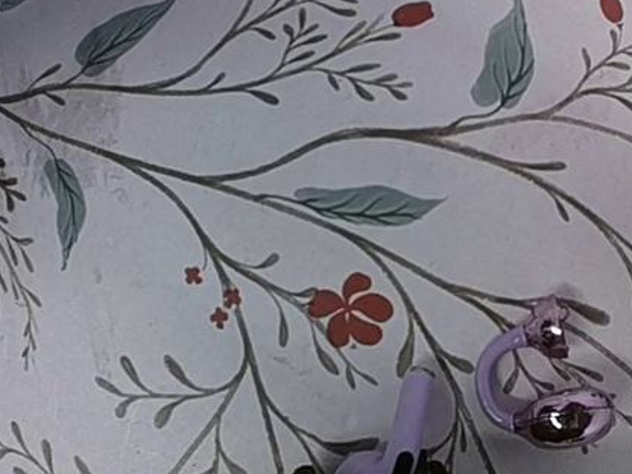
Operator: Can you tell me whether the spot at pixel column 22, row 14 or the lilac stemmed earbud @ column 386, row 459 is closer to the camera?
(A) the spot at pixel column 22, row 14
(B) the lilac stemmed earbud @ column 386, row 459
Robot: B
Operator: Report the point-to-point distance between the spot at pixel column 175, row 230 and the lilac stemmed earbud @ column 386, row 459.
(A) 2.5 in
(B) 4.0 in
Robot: A
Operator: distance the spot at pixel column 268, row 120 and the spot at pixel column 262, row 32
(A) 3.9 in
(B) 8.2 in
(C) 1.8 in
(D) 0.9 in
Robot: D
